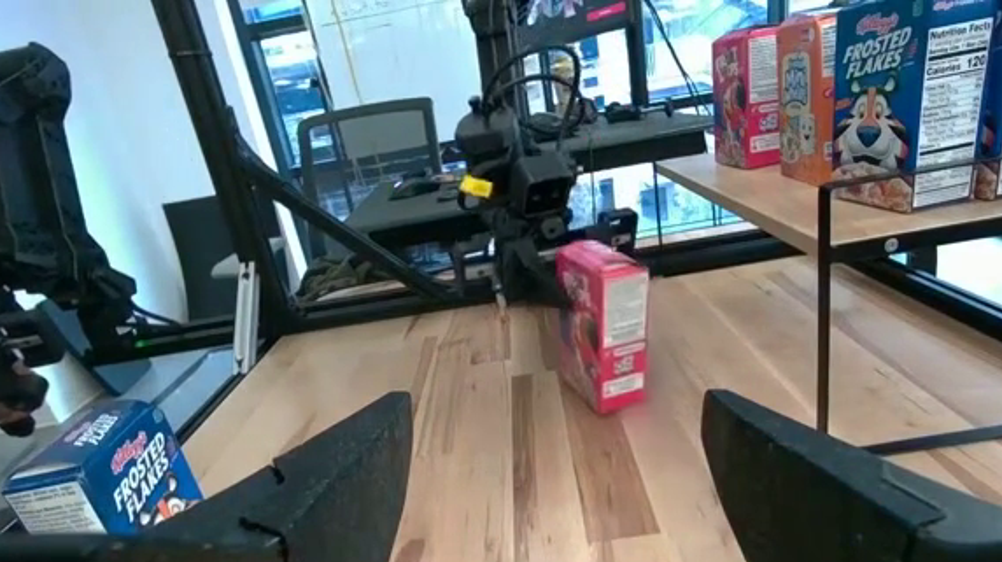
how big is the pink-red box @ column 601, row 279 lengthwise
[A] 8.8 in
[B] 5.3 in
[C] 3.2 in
B
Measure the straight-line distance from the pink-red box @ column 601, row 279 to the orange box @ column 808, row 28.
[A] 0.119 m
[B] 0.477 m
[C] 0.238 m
C
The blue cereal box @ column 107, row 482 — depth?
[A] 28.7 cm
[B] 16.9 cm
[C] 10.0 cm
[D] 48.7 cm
A
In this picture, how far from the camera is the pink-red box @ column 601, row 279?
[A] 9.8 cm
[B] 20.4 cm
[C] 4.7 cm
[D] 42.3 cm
D
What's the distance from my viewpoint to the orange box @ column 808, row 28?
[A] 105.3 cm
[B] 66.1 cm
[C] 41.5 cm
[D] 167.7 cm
C
